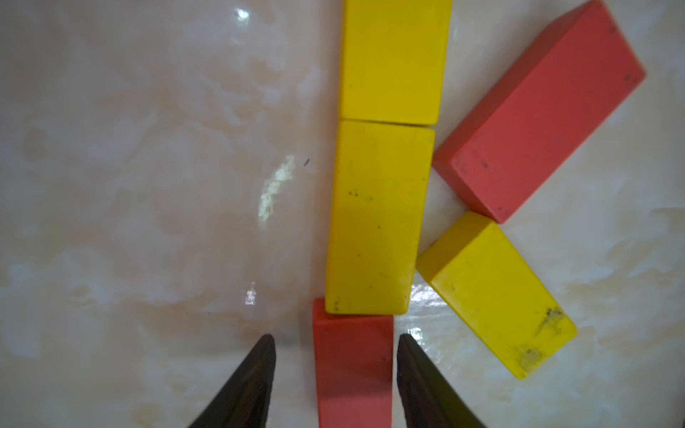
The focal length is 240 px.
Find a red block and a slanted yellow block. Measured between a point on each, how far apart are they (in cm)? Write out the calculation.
Red block: at (574, 75), depth: about 7.3 cm
Slanted yellow block: at (393, 31), depth: about 6.7 cm
Difference across the image: about 5.8 cm
Depth difference = 7.3 - 6.7 = 0.6 cm
Total distance = sqrt(difference across the image^2 + depth difference^2) = sqrt(5.8^2 + 0.6^2) = 5.8 cm
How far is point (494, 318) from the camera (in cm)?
9.0
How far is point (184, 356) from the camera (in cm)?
9.9
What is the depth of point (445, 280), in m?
0.085
